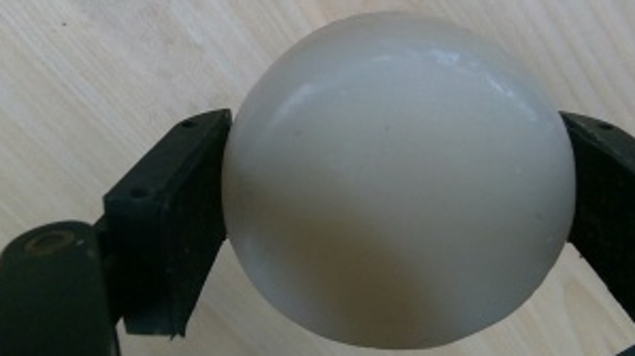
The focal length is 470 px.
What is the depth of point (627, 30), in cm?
18.8
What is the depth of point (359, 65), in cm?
6.8
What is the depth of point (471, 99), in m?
0.07
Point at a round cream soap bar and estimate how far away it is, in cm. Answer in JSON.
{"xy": [399, 163], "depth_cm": 7.1}
